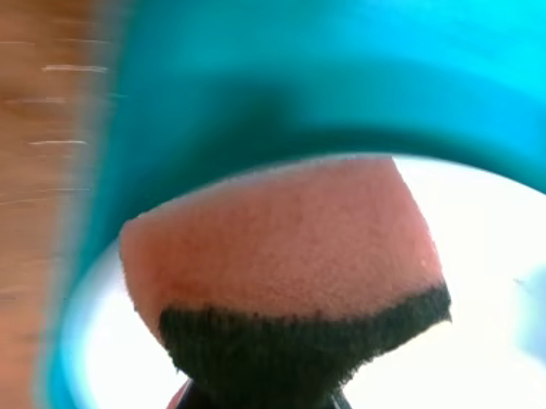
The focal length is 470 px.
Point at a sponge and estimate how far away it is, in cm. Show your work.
Position in the image: (284, 274)
Edge pixels: (168, 351), (421, 216)
Size in pixels = sqrt((421 - 168)^2 + (351 - 216)^2) = 287 px
Real size: about 4.8 cm
Depth = focal length * real size / size in pixels = 470 * 4.8 / 287 = 7.9 cm
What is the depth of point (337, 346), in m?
0.071
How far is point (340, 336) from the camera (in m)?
0.072
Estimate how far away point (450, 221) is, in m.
0.143
